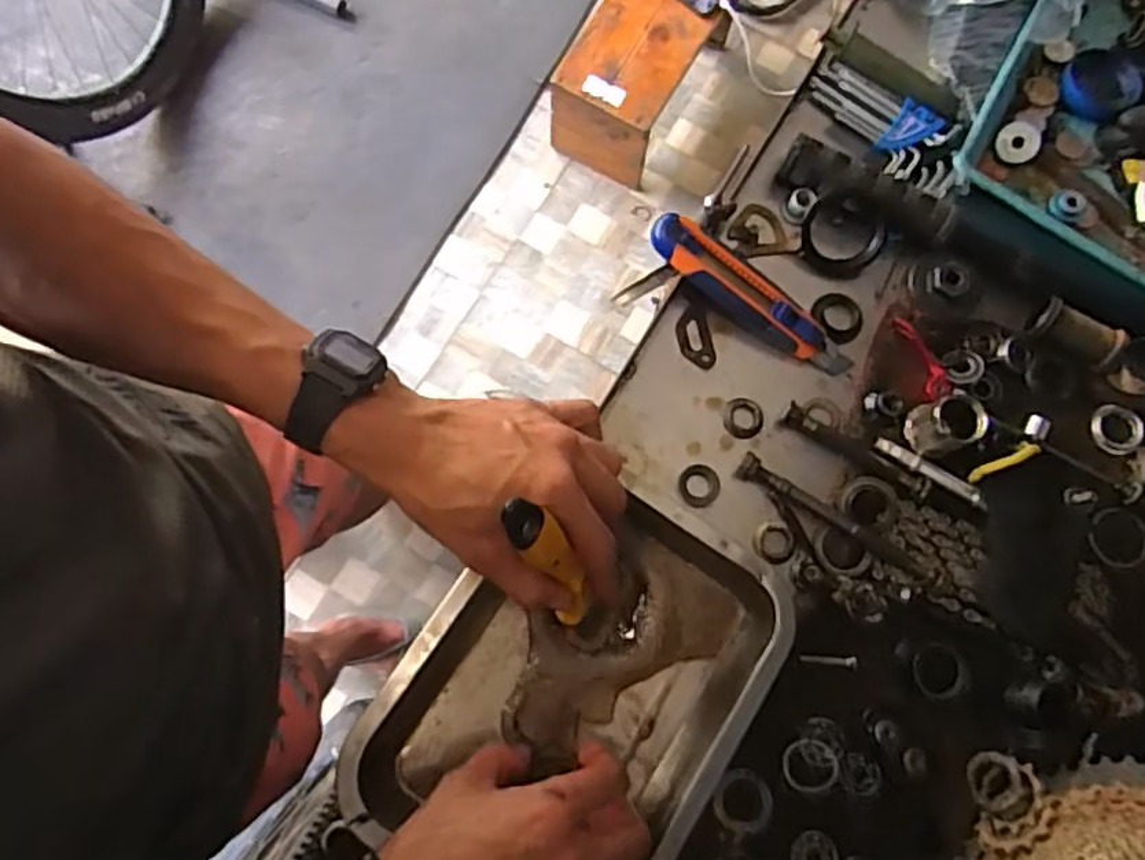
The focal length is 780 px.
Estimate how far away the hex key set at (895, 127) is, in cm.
57.7
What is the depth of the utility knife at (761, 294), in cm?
54.1
